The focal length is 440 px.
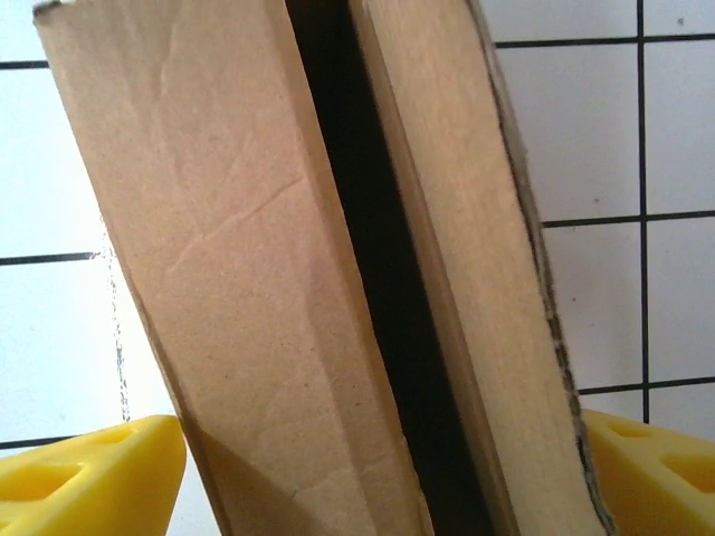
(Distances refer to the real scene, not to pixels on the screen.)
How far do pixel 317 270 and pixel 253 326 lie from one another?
0.016 metres

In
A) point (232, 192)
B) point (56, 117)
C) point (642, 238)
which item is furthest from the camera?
point (642, 238)

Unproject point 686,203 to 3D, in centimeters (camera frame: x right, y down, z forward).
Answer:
(19.2, -4.0, 25.4)

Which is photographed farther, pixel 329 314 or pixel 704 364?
pixel 704 364

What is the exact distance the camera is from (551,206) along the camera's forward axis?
0.249 m

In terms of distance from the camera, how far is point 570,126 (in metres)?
0.246

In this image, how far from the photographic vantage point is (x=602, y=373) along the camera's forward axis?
0.259 m

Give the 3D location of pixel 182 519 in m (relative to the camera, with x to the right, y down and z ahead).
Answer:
(-0.099, 0.141, 0.249)

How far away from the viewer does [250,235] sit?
8.0 centimetres

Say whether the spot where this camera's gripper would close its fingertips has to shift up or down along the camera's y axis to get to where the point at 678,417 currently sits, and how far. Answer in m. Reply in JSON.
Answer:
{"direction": "down", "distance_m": 0.053}

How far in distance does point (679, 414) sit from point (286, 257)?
292 mm

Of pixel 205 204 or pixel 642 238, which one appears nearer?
pixel 205 204

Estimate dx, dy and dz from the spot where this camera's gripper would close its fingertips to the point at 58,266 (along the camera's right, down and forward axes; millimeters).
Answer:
(-162, -38, 141)

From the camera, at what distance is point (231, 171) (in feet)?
0.251

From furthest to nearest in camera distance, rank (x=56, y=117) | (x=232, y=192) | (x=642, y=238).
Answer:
(x=642, y=238)
(x=56, y=117)
(x=232, y=192)

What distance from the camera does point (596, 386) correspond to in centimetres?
25.9

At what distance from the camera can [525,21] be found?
24.0 centimetres

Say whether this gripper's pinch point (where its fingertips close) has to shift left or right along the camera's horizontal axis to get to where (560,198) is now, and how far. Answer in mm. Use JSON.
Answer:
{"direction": "right", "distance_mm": 113}

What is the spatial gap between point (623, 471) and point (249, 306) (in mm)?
68

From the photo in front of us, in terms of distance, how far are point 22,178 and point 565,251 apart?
298 mm

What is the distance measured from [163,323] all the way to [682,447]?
9.2cm

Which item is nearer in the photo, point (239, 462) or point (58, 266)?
point (239, 462)

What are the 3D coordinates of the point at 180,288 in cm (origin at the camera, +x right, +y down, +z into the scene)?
(-3.3, 0.3, 8.2)

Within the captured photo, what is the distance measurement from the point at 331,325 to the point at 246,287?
0.056 feet

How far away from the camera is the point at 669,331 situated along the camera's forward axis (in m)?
0.260

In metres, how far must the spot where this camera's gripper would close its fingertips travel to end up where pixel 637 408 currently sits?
0.242

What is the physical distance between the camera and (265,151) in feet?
0.244
